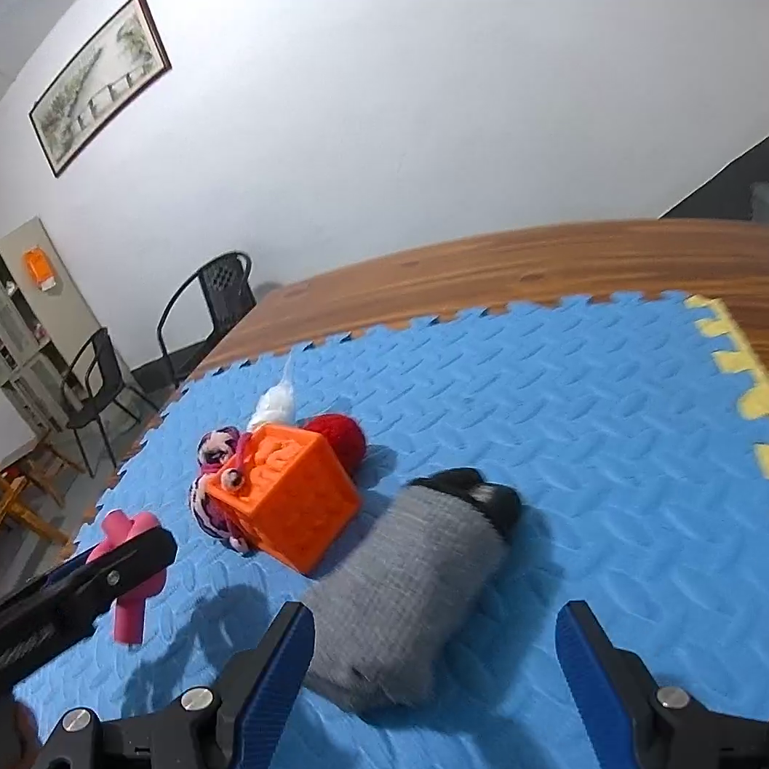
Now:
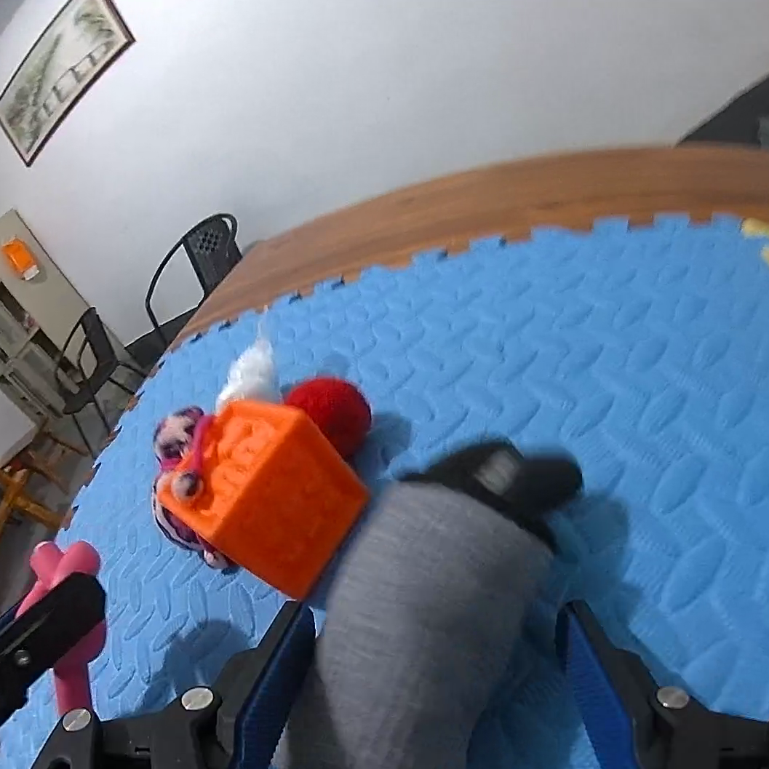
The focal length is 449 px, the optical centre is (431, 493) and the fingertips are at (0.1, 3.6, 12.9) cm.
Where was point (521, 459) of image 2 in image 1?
[482, 479]
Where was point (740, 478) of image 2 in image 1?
[635, 497]
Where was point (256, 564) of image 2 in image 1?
[278, 539]
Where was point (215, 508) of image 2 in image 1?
[253, 496]
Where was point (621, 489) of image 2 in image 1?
[544, 505]
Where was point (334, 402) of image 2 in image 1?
[341, 433]
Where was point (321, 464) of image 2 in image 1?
[331, 474]
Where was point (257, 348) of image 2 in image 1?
[281, 386]
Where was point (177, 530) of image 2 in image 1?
[211, 518]
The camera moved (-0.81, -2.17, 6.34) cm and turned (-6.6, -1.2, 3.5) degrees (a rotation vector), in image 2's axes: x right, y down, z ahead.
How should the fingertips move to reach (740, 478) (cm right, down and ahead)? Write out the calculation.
Match in image 1: (635, 497)
Lens distortion: too large to triangulate
Depth ≈ 13.0 cm
Right of the camera ≈ 10.8 cm
Down from the camera ≈ -0.5 cm
Offset = (right, down, depth) − fingertips = (10.8, -0.5, 13.0) − (0.1, 3.6, 12.9) = (10.7, -4.1, 0.1) cm
Would closing now pinch that exact spot? no
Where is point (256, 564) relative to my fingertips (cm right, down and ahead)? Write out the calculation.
Match in image 1: (278, 539)
Lens distortion: small
With the camera's turn undone = (278, 539) rotated by (6.6, 1.2, -3.5) degrees = (291, 496)
Parallax in y = 496 − 564 = -68 px
Pixels from centre = 496 − 493 = 3 px
Depth = (focal length × move down − pixels from centre × move ahead) ÷ parallax = (449 × (-2.17) − 3 × 6.34) ÷ (-68) = (-974.33 − 19.02) ÷ (-68) = -993.35 ÷ (-68) = 14.6 cm
Right of the camera ≈ -6.1 cm
Down from the camera ≈ 2.5 cm
Offset = (right, down, depth) − fingertips = (-6.1, 2.5, 14.6) − (0.1, 3.6, 12.9) = (-6.2, -1.1, 1.7) cm
Would closing now pinch that exact spot? no
